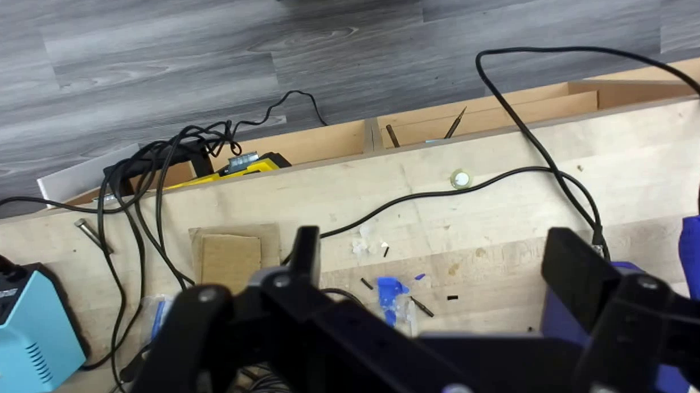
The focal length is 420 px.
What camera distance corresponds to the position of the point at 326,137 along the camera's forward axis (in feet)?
4.425

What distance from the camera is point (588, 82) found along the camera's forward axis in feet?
3.841

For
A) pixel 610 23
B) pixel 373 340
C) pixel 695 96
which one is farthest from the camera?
pixel 610 23

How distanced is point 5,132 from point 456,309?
69.38 inches

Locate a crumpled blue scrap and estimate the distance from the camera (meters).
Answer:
(390, 294), 0.538 meters

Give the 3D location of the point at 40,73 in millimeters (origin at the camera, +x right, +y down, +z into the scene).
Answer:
(-1086, -434, 1484)

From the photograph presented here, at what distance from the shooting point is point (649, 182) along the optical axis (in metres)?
0.497

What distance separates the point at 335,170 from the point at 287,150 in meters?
0.881

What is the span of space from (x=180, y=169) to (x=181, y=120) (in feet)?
2.634

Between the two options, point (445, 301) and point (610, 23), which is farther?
point (610, 23)

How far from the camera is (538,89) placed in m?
1.279

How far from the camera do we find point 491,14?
4.519 ft

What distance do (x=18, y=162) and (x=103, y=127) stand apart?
37.4 cm

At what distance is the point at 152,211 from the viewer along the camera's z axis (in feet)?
1.733

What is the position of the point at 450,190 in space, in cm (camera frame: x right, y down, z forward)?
(12.3, -0.8, 50.8)

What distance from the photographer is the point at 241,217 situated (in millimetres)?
527

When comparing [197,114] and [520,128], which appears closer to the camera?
[520,128]

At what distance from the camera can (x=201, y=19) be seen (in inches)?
55.32
